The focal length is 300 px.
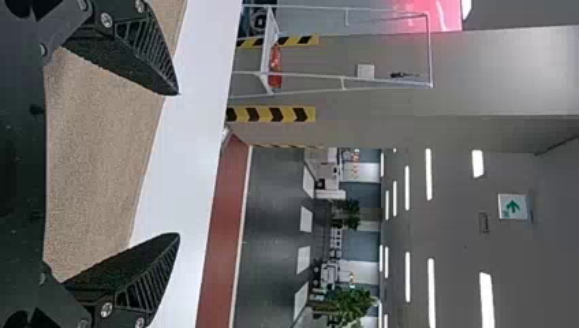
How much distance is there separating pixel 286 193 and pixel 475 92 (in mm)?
3597

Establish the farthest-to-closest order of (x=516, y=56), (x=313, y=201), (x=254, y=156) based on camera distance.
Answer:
(x=313, y=201)
(x=254, y=156)
(x=516, y=56)

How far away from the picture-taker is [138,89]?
0.351 meters

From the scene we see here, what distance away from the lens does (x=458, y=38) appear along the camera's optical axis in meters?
2.149

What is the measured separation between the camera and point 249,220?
3.415 meters

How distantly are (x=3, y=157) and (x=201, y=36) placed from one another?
1.655ft

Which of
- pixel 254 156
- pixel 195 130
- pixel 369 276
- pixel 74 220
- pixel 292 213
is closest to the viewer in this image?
pixel 74 220

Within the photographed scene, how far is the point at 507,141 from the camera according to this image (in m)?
2.367

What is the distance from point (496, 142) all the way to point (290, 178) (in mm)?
3553

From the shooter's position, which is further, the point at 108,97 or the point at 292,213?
the point at 292,213

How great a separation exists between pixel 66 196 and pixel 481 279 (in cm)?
429.1

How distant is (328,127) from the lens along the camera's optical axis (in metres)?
2.401

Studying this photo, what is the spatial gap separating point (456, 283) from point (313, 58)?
410.7cm

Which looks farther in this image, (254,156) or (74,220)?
(254,156)

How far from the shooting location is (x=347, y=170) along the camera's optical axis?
544.59 inches

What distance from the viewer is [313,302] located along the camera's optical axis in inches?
318.31

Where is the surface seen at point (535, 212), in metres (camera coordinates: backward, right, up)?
(-2.594, 2.138, -0.439)

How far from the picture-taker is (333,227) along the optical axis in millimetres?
14377

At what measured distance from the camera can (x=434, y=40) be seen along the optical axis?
7.157ft

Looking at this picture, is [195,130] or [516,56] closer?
[195,130]

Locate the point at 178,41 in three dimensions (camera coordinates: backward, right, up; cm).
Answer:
(-46.9, -18.4, 19.3)

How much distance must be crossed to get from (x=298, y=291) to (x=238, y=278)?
391.6 centimetres

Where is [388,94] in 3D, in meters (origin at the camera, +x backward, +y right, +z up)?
(-2.139, 0.683, 0.490)
